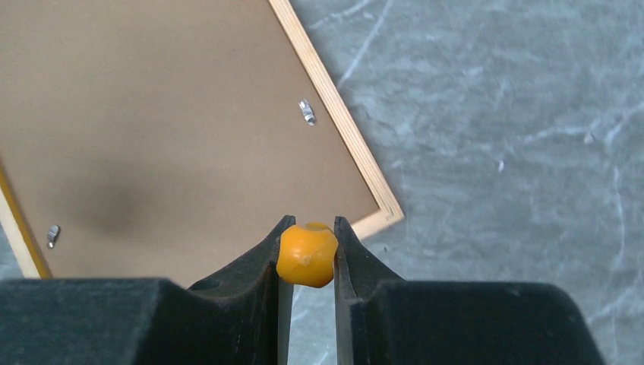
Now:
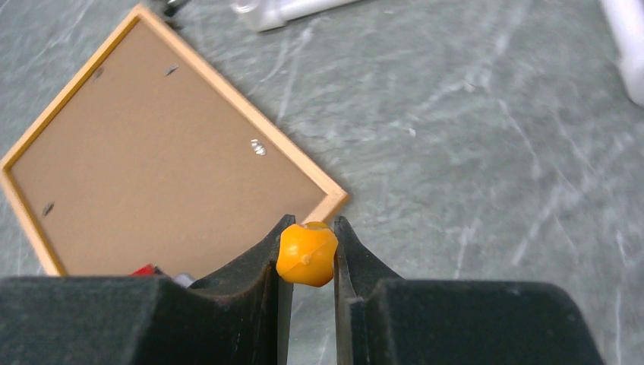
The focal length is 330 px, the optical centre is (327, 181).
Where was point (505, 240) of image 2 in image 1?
hidden
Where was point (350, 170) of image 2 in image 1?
[411, 183]
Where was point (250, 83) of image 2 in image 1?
[317, 11]
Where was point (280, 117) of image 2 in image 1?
[344, 78]
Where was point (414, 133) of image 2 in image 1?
[502, 167]
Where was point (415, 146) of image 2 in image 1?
[498, 184]
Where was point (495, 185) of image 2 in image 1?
[567, 261]
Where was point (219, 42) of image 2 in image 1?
out of view
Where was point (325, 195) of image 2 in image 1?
[375, 204]
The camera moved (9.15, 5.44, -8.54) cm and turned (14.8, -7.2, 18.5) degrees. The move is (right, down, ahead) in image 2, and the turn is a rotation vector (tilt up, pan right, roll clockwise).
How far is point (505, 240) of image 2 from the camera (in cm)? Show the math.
In image 1: hidden, so can't triangulate
Depth by eye ≈ 29.7 cm
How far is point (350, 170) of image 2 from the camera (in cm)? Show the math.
In image 1: (411, 183)
Lens distortion: small
Without the rotation = (411, 183) rotated by (-14.8, 7.2, -18.5) degrees = (469, 235)
Shift in x = 469 - 350 = 119 px
Pixels from centre = 469 - 327 = 142 px
Depth = (focal length × move right - pixels from centre × move ahead) / shift = (330 × 9.15 - 142 × (-8.54)) / 119 = (3019.5 - (-1212.68)) / 119 = 4232.18 / 119 = 35.6 cm
